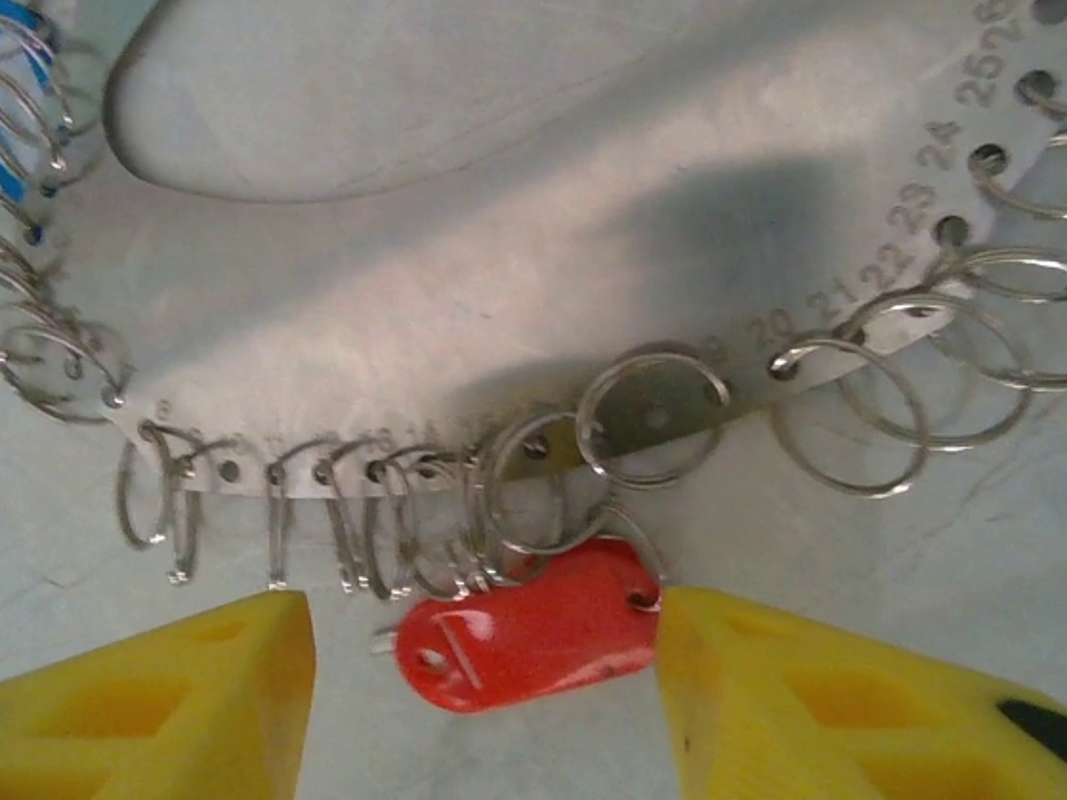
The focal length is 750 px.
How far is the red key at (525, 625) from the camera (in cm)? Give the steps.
True size ≈ 2.0 cm
Opposite edges: (508, 585), (555, 693)
Apparent size = √((555 - 508)² + (693 - 585)²) = 118 px
Distance from the camera = focal length · true size / apparent size = 750 · 2.0 / 118 = 12.7 cm
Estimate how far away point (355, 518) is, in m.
0.13
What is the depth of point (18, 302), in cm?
14.7
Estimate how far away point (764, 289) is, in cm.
10.9
